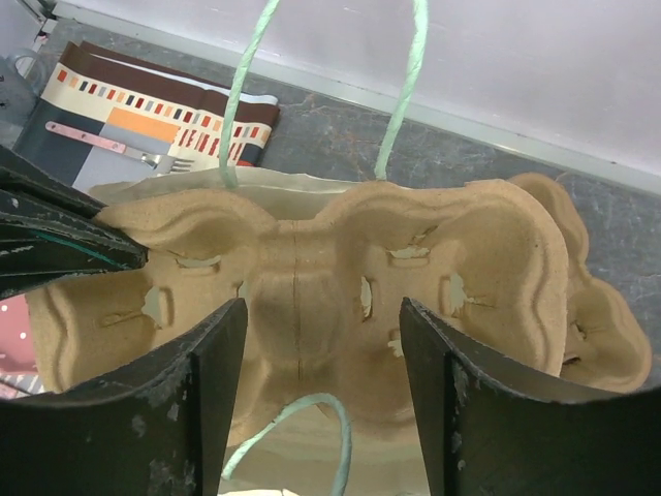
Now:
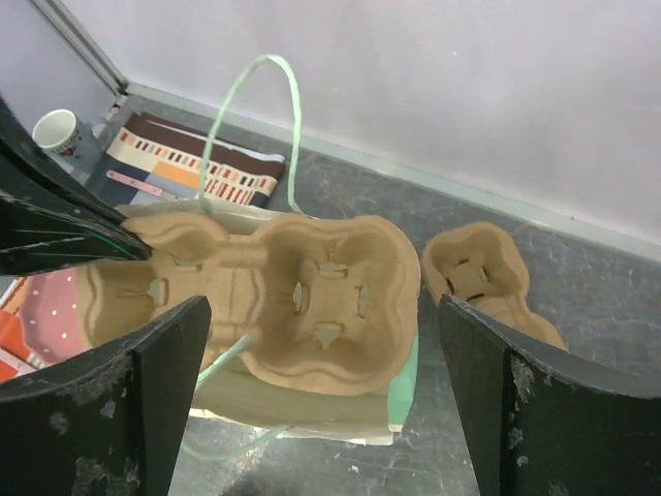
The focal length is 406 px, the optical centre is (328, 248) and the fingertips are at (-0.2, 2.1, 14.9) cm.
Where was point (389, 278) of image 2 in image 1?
[521, 268]
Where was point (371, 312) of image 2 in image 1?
[477, 312]
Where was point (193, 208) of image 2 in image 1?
[209, 183]
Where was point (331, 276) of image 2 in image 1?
[408, 265]
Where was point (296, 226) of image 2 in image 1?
[384, 202]
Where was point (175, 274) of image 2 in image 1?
[181, 280]
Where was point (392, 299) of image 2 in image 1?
[529, 298]
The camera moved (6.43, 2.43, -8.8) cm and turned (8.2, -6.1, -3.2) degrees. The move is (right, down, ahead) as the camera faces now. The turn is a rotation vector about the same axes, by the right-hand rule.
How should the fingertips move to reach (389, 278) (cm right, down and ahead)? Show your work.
Match in image 1: (521, 268)
Lens distortion: small
Without the rotation = (521, 268) rotated by (-8.2, 6.1, 3.2) degrees = (578, 343)
Shift in x = 578 - 389 = 189 px
Pixels from centre = 578 - 328 = 250 px
Depth = (focal length * move right - pixels from centre * move ahead) / shift = (406 * 6.43 - 250 * (-8.8)) / 189 = (2610.58 - (-2200)) / 189 = 4810.58 / 189 = 25.5 cm
Right of the camera = (x - centre x) * depth / focal length = (389 - 328) * 25.5 / 406 = 3.8 cm
Down from the camera = (y - centre y) * depth / focal length = (278 - 248) * 25.5 / 406 = 1.9 cm
Offset = (right, down, depth) - fingertips = (3.8, 1.9, 25.5) - (-0.2, 2.1, 14.9) = (4.0, -0.2, 10.6) cm
Is that point where the fingertips would close? no
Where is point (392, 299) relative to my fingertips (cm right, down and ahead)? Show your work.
Match in image 1: (529, 298)
Lens distortion: small
Without the rotation = (529, 298) rotated by (-8.2, 6.1, 3.2) degrees = (589, 377)
Shift in x = 589 - 392 = 197 px
Pixels from centre = 589 - 328 = 261 px
Depth = (focal length * move right - pixels from centre * move ahead) / shift = (406 * 6.43 - 261 * (-8.8)) / 197 = (2610.58 - (-2296.8)) / 197 = 4907.38 / 197 = 24.9 cm
Right of the camera = (x - centre x) * depth / focal length = (392 - 328) * 24.9 / 406 = 3.9 cm
Down from the camera = (y - centre y) * depth / focal length = (299 - 248) * 24.9 / 406 = 3.1 cm
Offset = (right, down, depth) - fingertips = (3.9, 3.1, 24.9) - (-0.2, 2.1, 14.9) = (4.1, 1.0, 10.0) cm
Is that point where the fingertips would close? no
